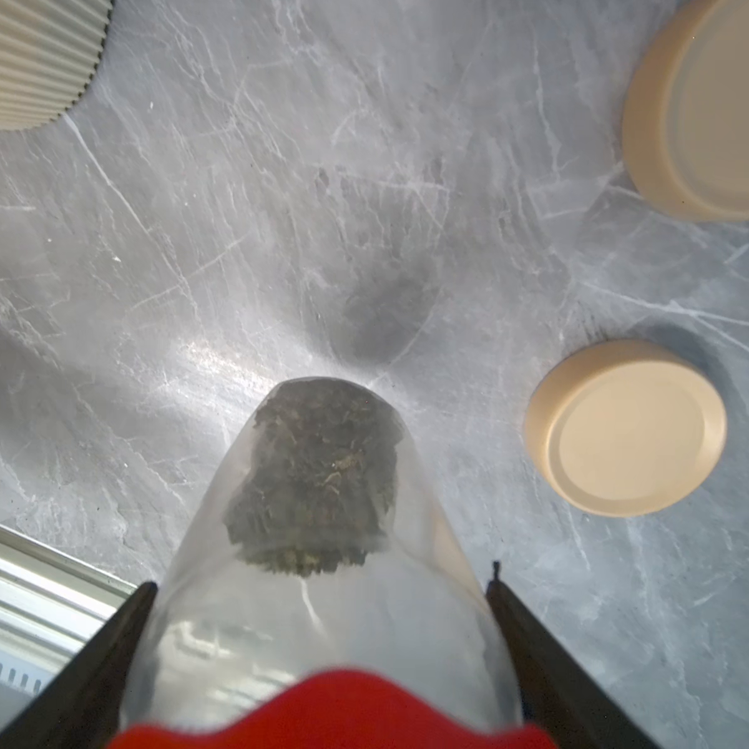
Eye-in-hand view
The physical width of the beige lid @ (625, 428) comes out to 9 centimeters.
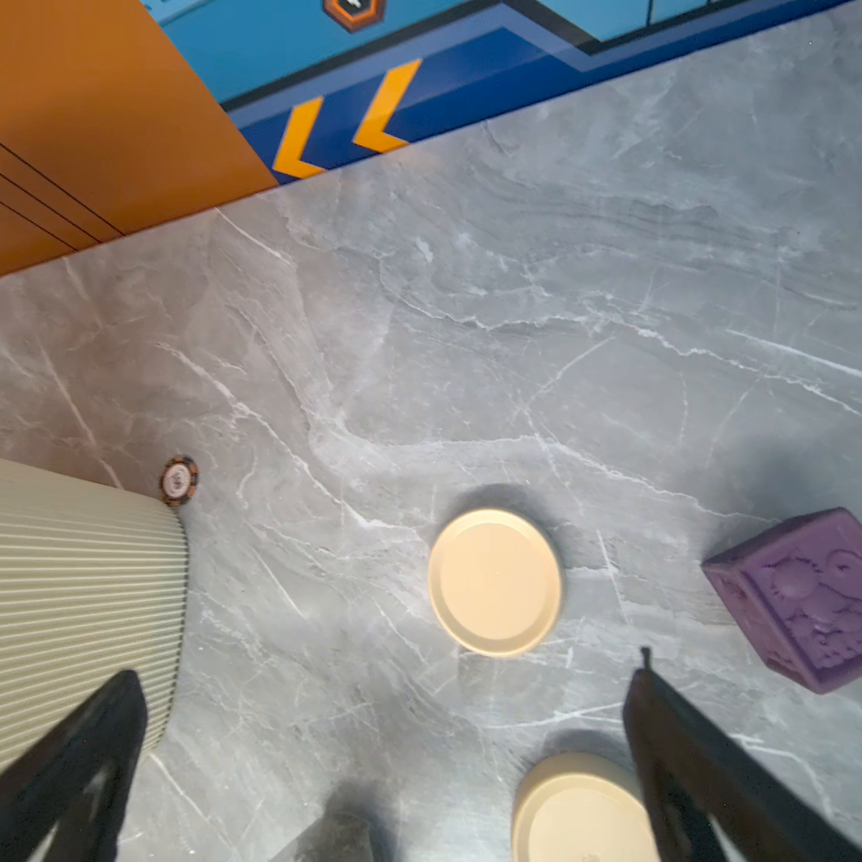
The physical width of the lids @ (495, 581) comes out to 8 centimeters.
